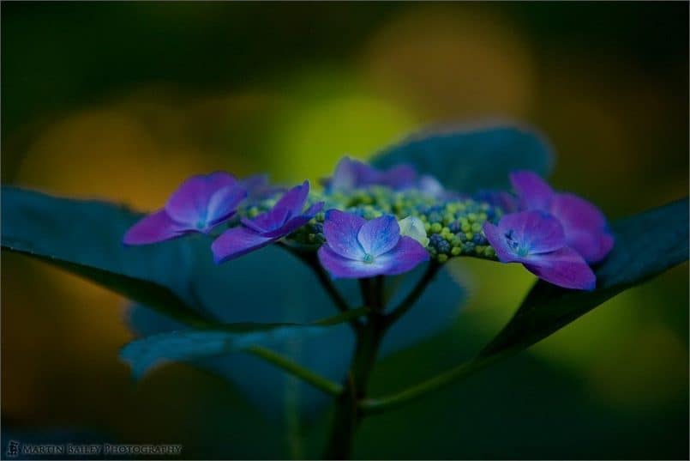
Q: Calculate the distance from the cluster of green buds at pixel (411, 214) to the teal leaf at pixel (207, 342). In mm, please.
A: 84
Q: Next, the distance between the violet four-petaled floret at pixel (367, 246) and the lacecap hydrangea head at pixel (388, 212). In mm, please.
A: 43
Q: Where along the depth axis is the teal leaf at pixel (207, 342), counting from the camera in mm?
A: 311
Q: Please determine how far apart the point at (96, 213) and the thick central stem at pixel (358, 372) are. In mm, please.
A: 107
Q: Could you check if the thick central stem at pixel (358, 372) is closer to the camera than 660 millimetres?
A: Yes.
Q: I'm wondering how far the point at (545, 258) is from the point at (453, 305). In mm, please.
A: 129
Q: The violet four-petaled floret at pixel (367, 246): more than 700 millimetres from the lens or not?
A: No.
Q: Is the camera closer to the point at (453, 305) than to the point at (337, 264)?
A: No.
